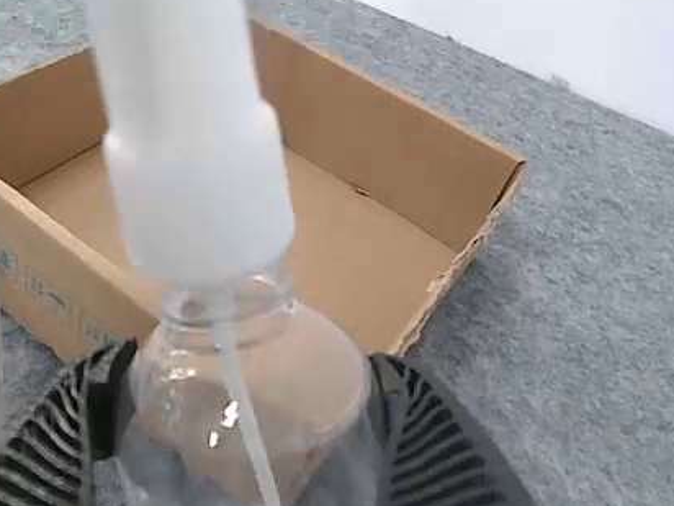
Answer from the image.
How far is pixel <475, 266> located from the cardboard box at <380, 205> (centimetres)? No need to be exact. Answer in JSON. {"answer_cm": 5}
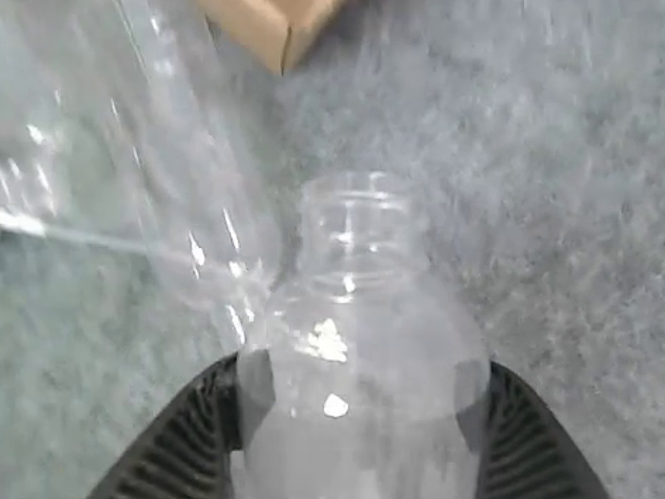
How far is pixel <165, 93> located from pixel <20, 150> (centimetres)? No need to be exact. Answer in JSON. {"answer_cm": 5}
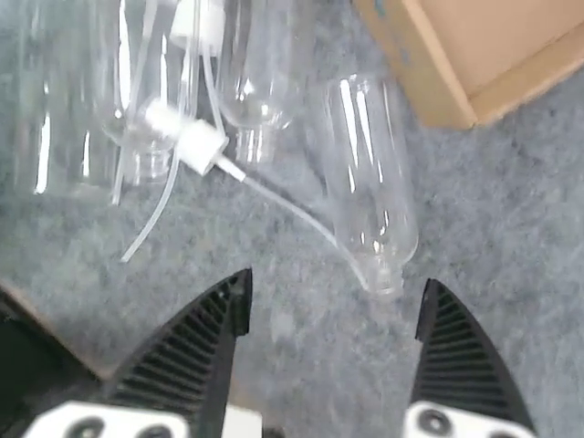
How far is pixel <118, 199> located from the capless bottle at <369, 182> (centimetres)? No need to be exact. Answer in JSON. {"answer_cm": 14}
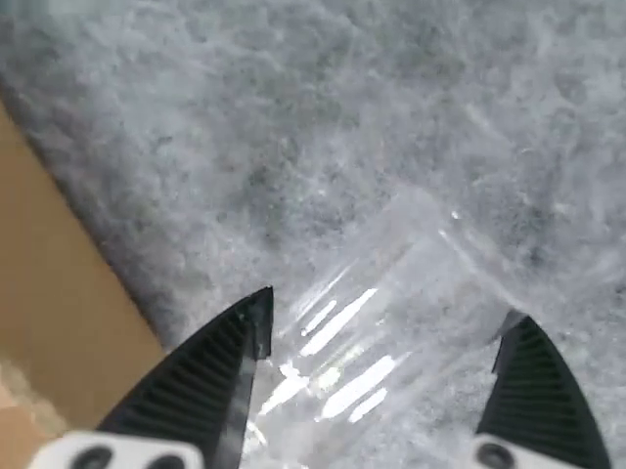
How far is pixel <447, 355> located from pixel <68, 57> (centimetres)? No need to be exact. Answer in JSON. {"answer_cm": 15}
